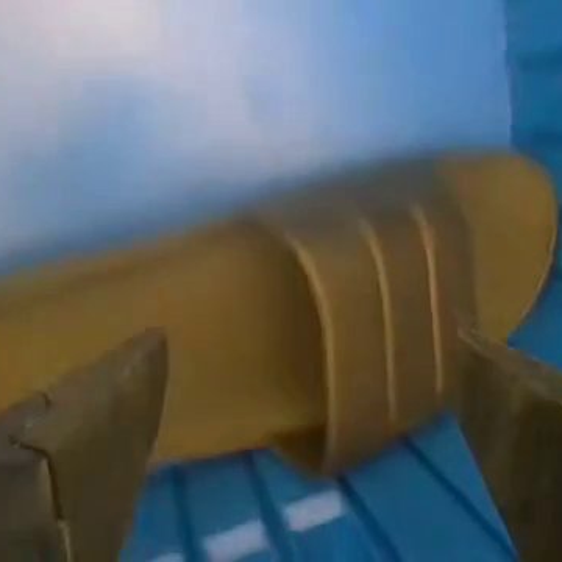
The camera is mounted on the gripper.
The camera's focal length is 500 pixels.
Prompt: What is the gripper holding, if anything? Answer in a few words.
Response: Nothing is being held

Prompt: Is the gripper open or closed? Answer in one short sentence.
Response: The gripper is open.

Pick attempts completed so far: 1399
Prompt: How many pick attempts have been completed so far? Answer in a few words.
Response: 1399 pick attempts

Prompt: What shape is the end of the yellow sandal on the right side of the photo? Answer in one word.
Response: Rounded

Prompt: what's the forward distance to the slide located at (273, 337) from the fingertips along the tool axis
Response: 2.5 inches

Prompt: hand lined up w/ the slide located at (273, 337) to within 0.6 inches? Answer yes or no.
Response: no

